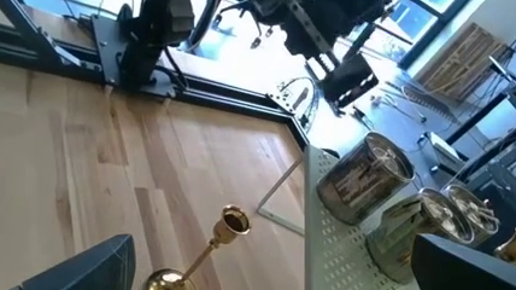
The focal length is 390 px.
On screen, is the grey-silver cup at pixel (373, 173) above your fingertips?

yes

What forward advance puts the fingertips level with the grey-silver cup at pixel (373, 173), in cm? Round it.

approximately 31 cm

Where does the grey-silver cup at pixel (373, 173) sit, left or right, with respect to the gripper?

right

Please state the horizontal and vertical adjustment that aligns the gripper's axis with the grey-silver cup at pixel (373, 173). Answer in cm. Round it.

right: 13 cm, down: 9 cm

